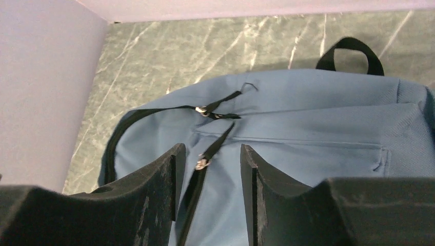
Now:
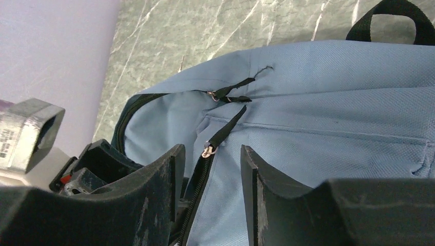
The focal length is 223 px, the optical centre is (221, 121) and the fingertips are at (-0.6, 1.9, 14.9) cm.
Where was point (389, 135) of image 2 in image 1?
[354, 142]
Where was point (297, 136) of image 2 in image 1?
[281, 147]
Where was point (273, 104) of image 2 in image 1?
[259, 120]
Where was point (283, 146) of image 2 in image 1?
[270, 155]
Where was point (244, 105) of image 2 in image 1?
[233, 121]
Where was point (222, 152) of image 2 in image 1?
[214, 164]
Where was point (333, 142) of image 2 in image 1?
[311, 150]
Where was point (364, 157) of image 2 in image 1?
[336, 161]
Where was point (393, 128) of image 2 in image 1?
[357, 137]
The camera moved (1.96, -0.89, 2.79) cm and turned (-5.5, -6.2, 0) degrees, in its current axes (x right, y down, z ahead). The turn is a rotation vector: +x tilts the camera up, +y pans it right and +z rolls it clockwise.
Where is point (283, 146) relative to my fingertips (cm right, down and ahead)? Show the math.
In image 1: (270, 155)
Lens distortion: small
Corrected for the turn = (270, 155) rotated by (5.5, 6.2, 0) degrees = (295, 134)
Disparity in x = 295 - 283 = 12 px
Pixels from centre = 295 - 221 = 74 px
Depth = (focal length * move right - pixels from centre * move ahead) / disparity = (223 * 1.96 - 74 * 2.79) / 12 = (437.08 - 206.46) / 12 = 230.62 / 12 = 19.2 cm
Right of the camera = (x - centre x) * depth / focal length = (283 - 221) * 19.2 / 223 = 5.3 cm
Down from the camera = (y - centre y) * depth / focal length = (146 - 121) * 19.2 / 223 = 2.2 cm
From the fingertips = (right, down, depth) - fingertips = (5.3, 2.2, 19.2) - (-0.6, 1.9, 14.9) = (5.9, 0.3, 4.3) cm
Would the fingertips close on that exact spot? no
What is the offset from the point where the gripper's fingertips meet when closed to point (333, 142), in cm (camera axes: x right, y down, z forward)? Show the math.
In image 1: (311, 150)
Lens distortion: small
Corrected for the turn = (311, 150) rotated by (5.5, 6.2, 0) degrees = (340, 129)
Disparity in y = 129 - 142 = -13 px
Pixels from centre = 129 - 121 = 8 px
Depth = (focal length * move down - pixels from centre * move ahead) / disparity = (223 * (-0.89) - 8 * 2.79) / (-13) = (-198.47 - 22.32) / (-13) = -220.79 / (-13) = 17.0 cm
Right of the camera = (x - centre x) * depth / focal length = (333 - 221) * 17.0 / 223 = 8.5 cm
Down from the camera = (y - centre y) * depth / focal length = (142 - 121) * 17.0 / 223 = 1.6 cm
From the fingertips = (right, down, depth) - fingertips = (8.5, 1.6, 17.0) - (-0.6, 1.9, 14.9) = (9.1, -0.3, 2.1) cm
Would the fingertips close on that exact spot? no
